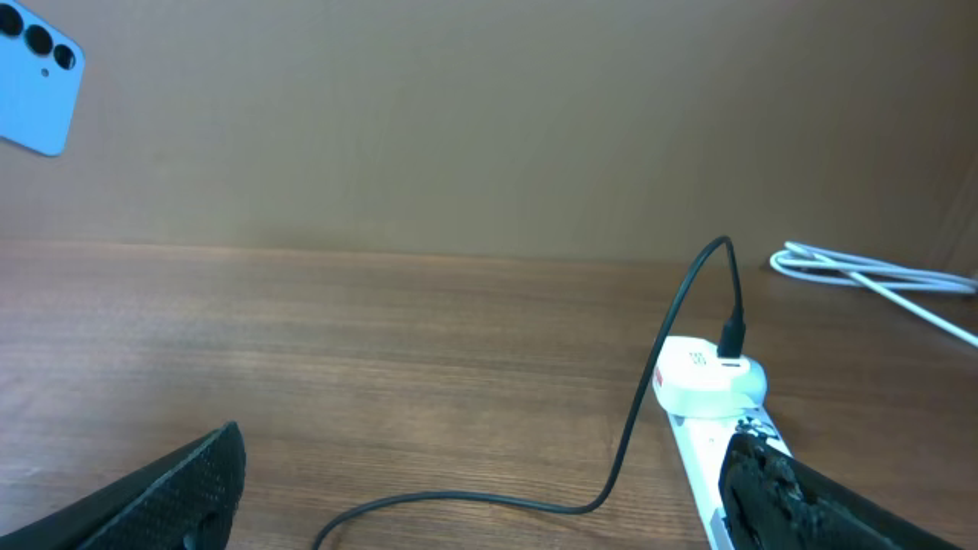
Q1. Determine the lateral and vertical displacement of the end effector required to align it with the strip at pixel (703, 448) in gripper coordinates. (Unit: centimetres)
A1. right 13.9, then down 16.1

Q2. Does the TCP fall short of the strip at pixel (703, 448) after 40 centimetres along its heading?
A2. no

